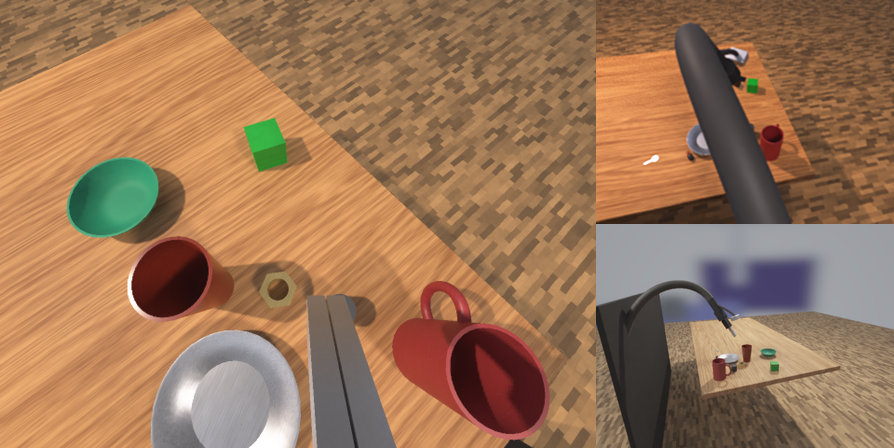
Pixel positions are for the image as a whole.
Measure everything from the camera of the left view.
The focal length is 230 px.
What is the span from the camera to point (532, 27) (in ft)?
4.76

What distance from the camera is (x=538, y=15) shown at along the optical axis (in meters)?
1.49

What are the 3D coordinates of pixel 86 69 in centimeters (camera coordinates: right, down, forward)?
(-38.5, -28.1, 42.2)

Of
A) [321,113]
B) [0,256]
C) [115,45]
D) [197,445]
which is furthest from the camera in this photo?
[321,113]

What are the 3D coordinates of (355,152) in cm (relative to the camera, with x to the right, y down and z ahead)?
(28.4, -35.3, 114.5)

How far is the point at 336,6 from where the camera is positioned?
153.9cm

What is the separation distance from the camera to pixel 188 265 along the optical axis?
0.833 feet

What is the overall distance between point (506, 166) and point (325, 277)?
4.305 feet

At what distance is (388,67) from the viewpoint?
4.406 ft

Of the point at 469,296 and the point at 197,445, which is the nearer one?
the point at 197,445

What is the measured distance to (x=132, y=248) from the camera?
0.31 meters

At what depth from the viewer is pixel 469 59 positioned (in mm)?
1361

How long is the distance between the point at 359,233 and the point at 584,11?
2.55 m

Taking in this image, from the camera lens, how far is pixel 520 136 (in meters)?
1.17

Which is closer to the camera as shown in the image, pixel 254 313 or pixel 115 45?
pixel 254 313

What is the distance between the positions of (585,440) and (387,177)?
111.8cm

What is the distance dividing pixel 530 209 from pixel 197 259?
1402 mm
